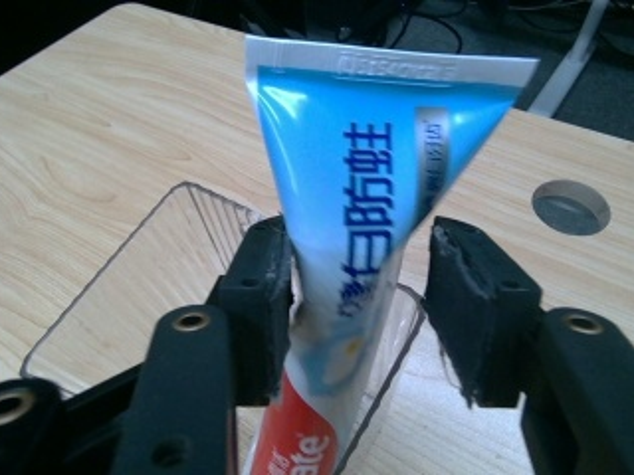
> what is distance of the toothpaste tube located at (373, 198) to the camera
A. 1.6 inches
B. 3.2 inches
B.
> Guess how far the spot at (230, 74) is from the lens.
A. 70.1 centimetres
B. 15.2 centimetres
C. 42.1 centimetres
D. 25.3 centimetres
C.
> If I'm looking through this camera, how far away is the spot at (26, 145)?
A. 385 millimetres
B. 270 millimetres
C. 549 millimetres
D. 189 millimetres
A.
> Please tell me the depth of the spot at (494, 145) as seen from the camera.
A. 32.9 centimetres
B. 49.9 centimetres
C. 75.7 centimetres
A.
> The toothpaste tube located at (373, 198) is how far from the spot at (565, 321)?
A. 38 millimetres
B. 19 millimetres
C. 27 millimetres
A.
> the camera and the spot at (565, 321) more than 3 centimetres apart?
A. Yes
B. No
A.
